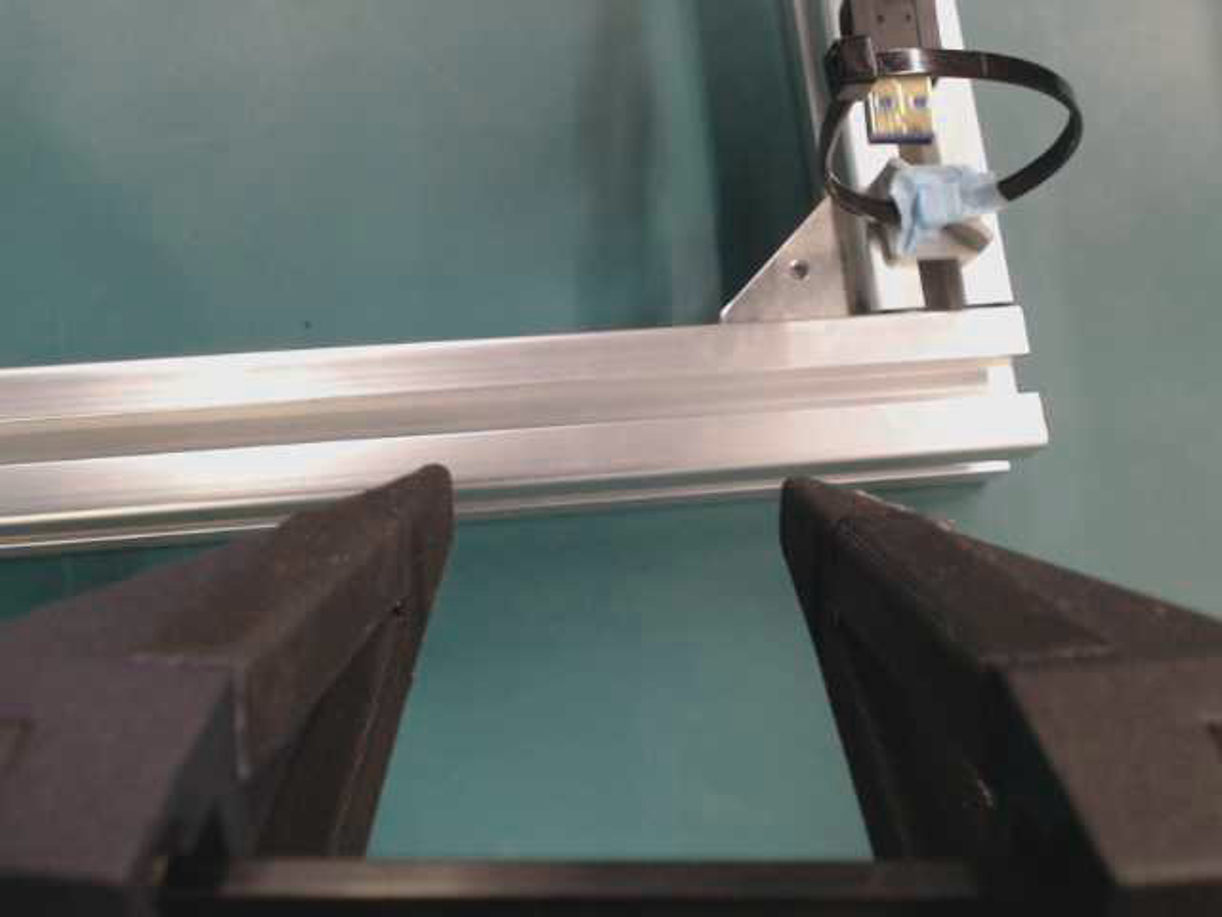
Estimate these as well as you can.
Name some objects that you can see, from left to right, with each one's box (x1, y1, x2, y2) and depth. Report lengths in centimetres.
silver aluminum extrusion bar: [0, 308, 1046, 552]; 23.2 cm
silver aluminum extrusion bar: [790, 0, 1014, 311]; 24.3 cm
USB connector: [867, 76, 934, 145]; 19.6 cm
light blue tape: [888, 162, 1006, 256]; 24.2 cm

